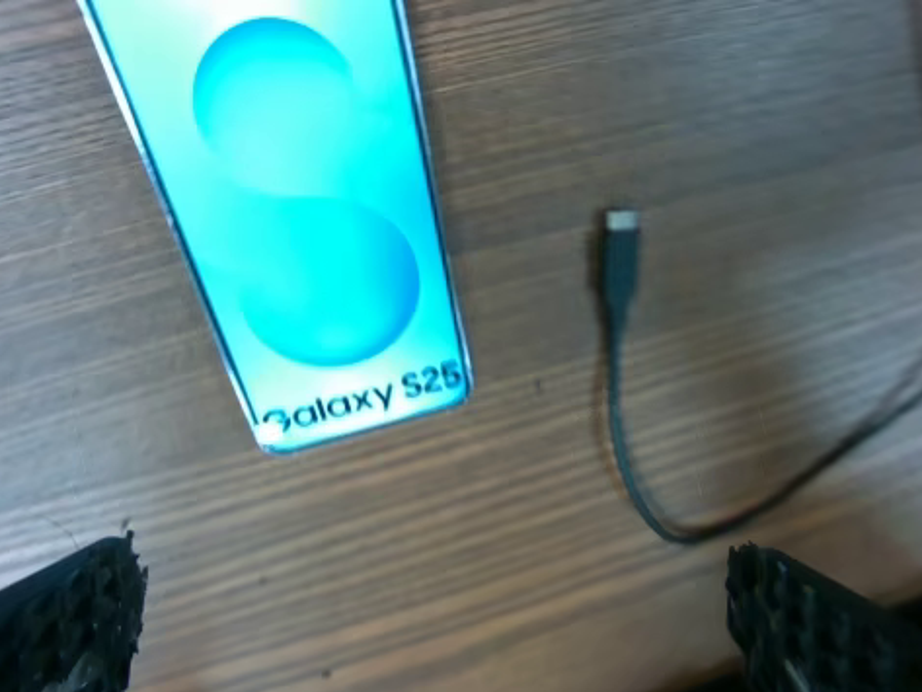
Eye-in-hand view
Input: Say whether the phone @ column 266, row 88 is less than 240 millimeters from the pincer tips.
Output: yes
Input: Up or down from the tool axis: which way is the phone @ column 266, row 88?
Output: up
